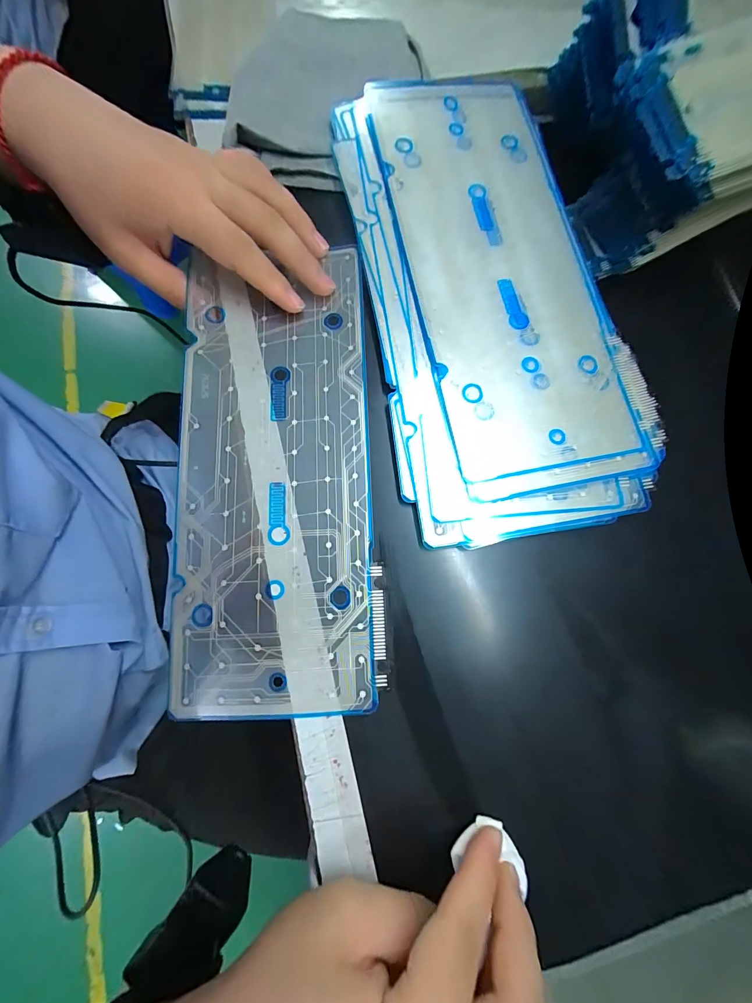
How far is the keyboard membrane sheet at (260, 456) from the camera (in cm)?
20.9
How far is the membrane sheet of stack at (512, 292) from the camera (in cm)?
22.6
